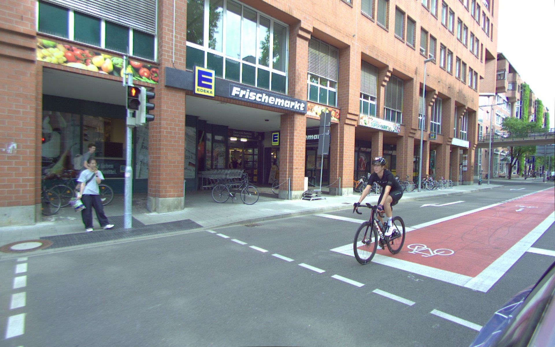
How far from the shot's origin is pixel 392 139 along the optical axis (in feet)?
77.8

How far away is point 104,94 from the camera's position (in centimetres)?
1007

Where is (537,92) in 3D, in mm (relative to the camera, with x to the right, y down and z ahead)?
(64751, -18439, 70515)

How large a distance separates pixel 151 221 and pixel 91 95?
18.5 ft

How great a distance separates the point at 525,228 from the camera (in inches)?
302

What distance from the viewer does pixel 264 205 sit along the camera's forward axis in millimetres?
10380

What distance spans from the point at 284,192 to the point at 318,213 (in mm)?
3100

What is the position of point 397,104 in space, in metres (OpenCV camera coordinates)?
(8.29, -4.24, 19.27)

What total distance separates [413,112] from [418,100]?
115 cm

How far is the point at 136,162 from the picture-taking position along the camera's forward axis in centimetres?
1213

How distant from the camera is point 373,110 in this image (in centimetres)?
1755

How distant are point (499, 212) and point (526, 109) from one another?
66.7 metres

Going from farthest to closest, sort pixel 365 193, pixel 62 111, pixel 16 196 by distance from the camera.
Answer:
pixel 62 111
pixel 16 196
pixel 365 193

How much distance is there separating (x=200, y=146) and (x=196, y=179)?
1647mm

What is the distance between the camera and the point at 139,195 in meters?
11.5

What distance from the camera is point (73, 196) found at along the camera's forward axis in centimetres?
638

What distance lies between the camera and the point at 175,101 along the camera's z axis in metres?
8.91

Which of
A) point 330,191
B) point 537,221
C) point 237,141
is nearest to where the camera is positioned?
point 537,221

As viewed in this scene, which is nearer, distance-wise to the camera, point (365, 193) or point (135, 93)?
point (365, 193)

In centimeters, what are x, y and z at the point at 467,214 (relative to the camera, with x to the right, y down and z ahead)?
(681, 149, 1006)

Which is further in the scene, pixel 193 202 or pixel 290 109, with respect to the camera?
pixel 290 109

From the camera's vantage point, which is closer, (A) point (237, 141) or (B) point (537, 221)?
(B) point (537, 221)

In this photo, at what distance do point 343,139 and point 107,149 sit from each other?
10.8m
